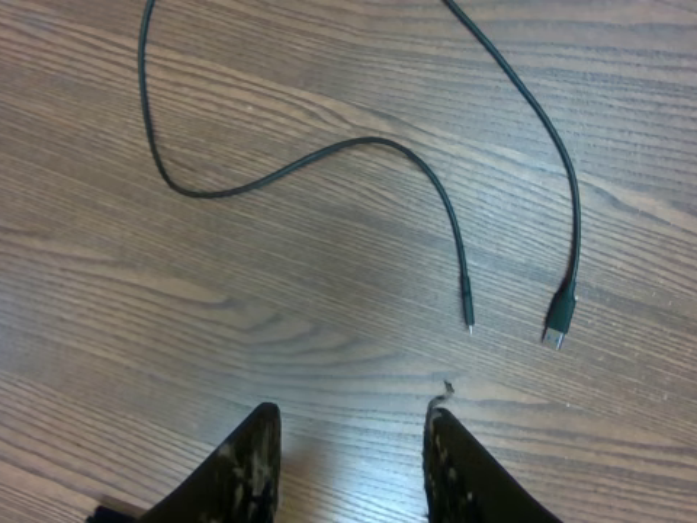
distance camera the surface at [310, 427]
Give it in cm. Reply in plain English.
The depth of the surface at [310, 427] is 36.6 centimetres.
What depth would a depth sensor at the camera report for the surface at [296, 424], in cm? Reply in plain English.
The distance from the camera to the surface at [296, 424] is 36.7 centimetres.
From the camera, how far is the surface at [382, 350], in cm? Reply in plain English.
The surface at [382, 350] lies at roughly 35.4 centimetres from the camera.
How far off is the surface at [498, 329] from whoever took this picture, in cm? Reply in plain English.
From the viewpoint of this photo, the surface at [498, 329] is 34.4 centimetres away.
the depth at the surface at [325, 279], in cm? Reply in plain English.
The z-distance from the camera to the surface at [325, 279] is 35.3 centimetres.
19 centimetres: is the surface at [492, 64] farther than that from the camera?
yes
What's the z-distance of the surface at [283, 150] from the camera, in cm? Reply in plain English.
The surface at [283, 150] appears at a camera distance of 34.5 centimetres.
